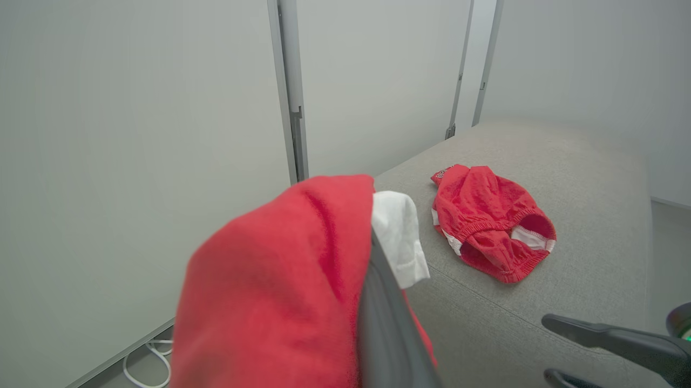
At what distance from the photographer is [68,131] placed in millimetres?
395

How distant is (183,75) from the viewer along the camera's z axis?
0.493m

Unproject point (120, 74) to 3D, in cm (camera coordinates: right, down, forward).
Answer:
(-37.7, -18.8, 42.4)

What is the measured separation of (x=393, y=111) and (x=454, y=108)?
0.590 metres

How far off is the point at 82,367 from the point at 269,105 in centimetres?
69.4

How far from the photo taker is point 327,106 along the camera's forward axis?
0.786m

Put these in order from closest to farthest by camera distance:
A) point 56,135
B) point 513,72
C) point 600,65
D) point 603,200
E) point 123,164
point 56,135 → point 123,164 → point 603,200 → point 600,65 → point 513,72

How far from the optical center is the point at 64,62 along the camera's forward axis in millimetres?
368

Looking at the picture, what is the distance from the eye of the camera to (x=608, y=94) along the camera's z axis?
0.983 meters

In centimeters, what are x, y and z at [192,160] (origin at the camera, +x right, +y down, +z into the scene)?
(-32.5, -5.5, 55.4)

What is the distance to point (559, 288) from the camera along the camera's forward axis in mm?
348

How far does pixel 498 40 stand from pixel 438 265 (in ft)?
4.068

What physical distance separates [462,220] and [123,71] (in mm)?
607

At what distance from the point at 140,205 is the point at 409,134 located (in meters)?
1.011

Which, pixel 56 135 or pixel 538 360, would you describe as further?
pixel 56 135

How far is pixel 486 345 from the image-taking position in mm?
356

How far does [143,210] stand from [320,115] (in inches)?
19.44

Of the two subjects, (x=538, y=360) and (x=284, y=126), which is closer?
(x=538, y=360)

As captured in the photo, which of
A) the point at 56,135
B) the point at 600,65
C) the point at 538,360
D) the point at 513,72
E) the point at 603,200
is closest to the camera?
the point at 538,360

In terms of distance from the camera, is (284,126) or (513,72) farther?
(513,72)

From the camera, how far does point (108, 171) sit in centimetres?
45.1

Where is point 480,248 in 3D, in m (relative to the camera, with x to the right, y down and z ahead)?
(0.186, 0.087, 0.363)

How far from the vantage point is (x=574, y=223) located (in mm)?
453
